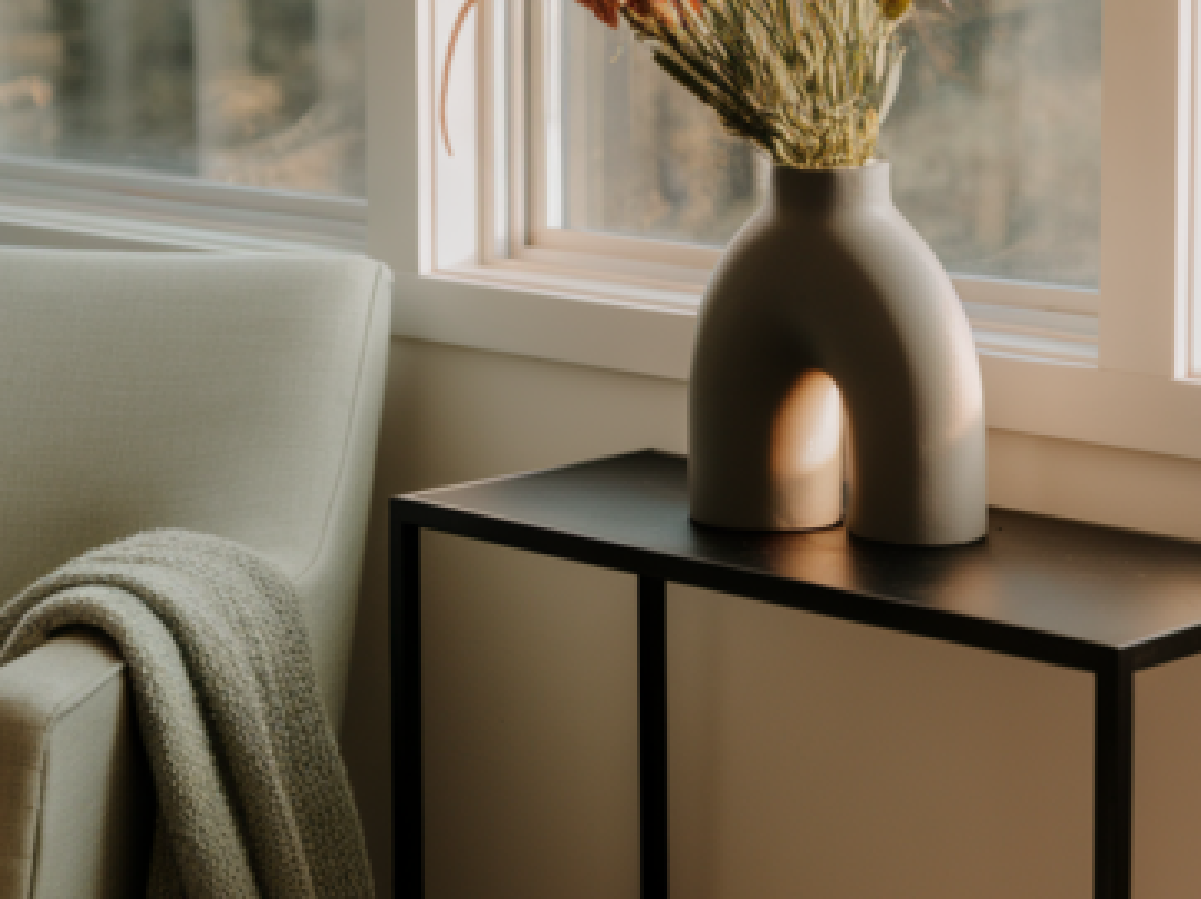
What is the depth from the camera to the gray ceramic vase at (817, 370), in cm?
189.0
